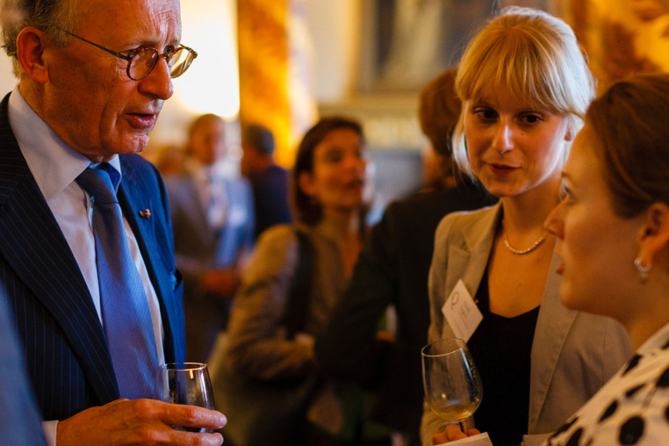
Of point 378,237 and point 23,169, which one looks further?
point 378,237

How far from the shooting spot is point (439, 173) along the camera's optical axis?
128 inches

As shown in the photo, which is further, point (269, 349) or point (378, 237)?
point (269, 349)

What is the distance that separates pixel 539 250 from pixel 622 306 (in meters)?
0.71

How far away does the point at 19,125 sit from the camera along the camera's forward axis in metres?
1.86

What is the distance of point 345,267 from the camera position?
11.7 feet

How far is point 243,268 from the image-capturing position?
5.93m

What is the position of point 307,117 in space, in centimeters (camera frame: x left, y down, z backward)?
(26, -104, -857)

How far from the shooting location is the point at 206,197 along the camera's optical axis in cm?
601

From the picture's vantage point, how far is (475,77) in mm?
2086

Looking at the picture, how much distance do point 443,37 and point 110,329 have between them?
1044cm

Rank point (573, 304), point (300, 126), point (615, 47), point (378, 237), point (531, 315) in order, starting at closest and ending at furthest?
point (573, 304) → point (531, 315) → point (615, 47) → point (378, 237) → point (300, 126)

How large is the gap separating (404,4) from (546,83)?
9885 millimetres

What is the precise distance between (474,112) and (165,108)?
8936 mm

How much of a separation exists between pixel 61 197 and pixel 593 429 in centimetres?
116

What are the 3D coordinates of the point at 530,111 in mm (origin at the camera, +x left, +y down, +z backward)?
(-454, -260, -2052)

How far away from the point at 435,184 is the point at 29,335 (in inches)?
77.1

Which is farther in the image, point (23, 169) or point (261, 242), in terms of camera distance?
point (261, 242)

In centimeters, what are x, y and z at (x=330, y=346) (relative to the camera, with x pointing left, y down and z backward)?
(1, 42, -299)

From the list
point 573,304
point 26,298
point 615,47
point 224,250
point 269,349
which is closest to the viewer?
point 573,304

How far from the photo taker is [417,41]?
38.1 ft

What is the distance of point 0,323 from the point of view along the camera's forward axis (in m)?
0.88

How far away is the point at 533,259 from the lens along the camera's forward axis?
2.11 meters
